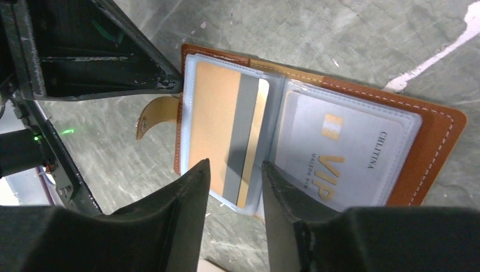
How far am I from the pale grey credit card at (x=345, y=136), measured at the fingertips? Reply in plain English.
Distance from the fingertips to the pale grey credit card at (x=345, y=136): 6.6 cm.
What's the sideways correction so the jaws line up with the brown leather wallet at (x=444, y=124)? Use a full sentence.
The lateral shift required before the jaws line up with the brown leather wallet at (x=444, y=124) is 8.6 cm right.
